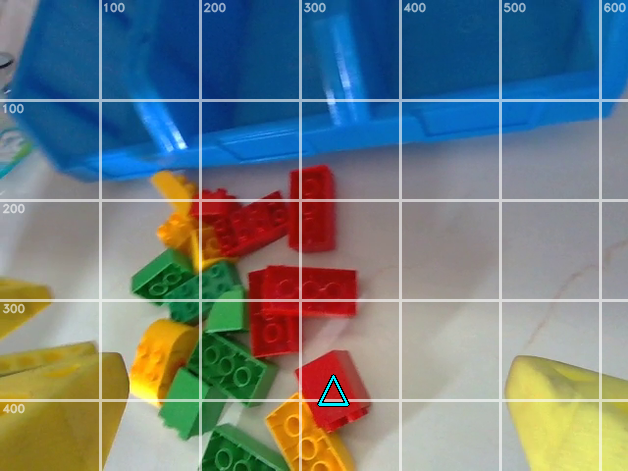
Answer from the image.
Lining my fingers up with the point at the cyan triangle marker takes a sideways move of 11 mm to the right.
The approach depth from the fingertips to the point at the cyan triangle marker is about 104 mm.
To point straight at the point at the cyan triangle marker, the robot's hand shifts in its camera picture down.
